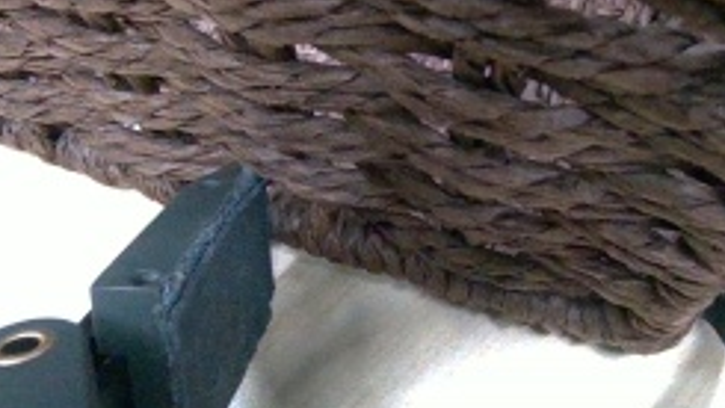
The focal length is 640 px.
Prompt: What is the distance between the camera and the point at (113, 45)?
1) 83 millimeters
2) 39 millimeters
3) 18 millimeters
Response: 1

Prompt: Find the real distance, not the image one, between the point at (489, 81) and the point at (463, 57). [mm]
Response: 4 millimeters

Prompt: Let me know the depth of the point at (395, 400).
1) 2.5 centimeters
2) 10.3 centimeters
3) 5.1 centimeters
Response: 2

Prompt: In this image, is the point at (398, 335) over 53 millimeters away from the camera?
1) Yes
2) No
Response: 1

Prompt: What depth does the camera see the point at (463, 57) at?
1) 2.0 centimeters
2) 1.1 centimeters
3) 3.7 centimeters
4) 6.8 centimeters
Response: 4

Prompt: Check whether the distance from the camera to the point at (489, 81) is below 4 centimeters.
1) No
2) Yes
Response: 1

